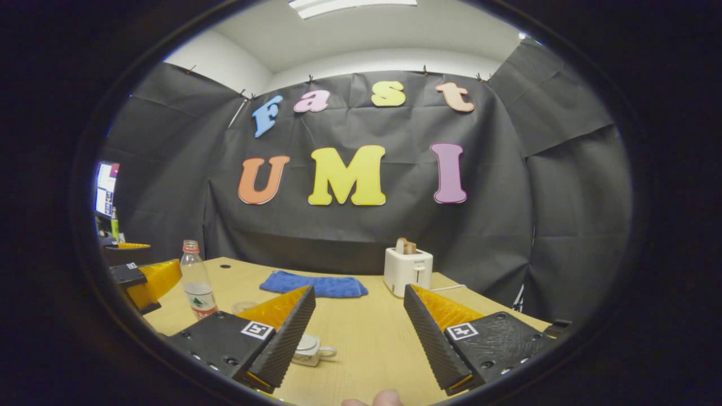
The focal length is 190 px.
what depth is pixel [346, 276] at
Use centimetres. 73 cm
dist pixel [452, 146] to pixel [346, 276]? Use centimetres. 81 cm
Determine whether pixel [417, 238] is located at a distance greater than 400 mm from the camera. yes
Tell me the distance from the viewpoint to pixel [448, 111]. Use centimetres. 74 cm
